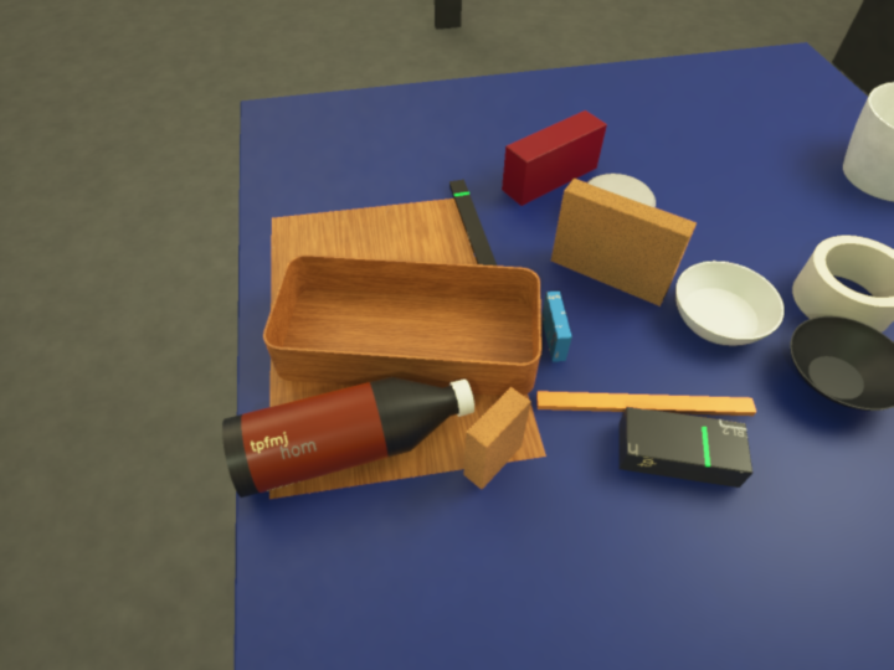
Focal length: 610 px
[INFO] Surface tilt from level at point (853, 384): 0°
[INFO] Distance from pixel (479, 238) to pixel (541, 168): 11 cm
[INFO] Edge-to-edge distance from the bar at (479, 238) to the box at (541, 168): 4 cm
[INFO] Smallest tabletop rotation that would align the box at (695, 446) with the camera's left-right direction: 10°
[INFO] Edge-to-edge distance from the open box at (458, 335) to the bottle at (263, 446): 1 cm
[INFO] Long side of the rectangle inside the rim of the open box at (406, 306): 25 cm
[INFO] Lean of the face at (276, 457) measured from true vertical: 46°
